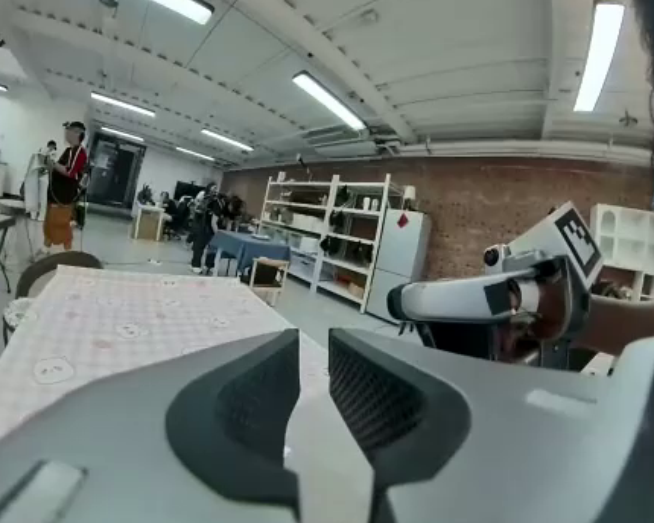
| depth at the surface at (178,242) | 188.6 inches. |
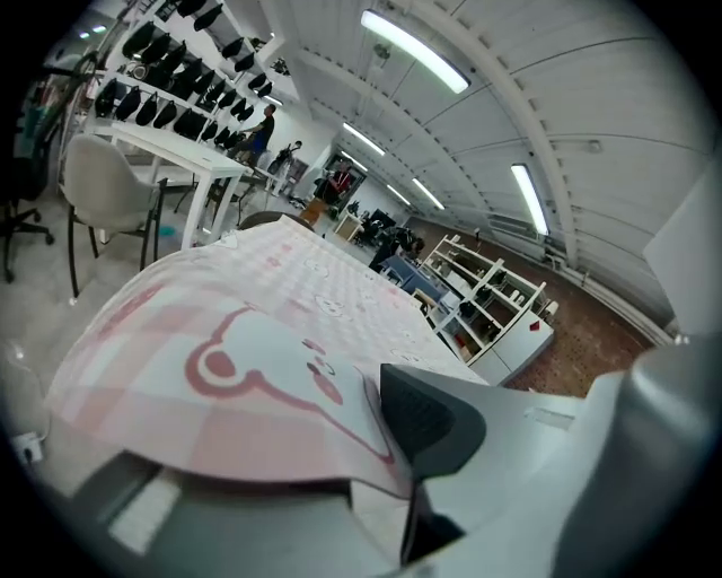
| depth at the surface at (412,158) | 140.2 inches. |
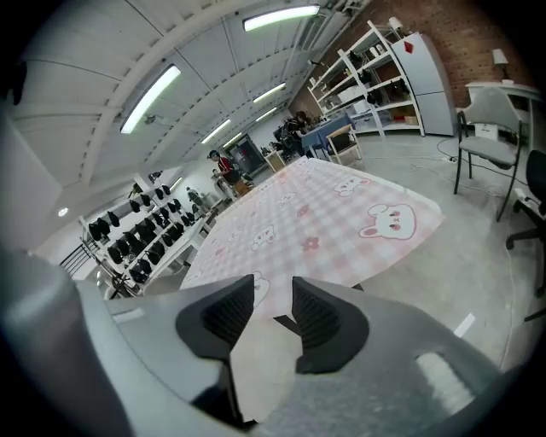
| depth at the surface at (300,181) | 19.8 inches. |
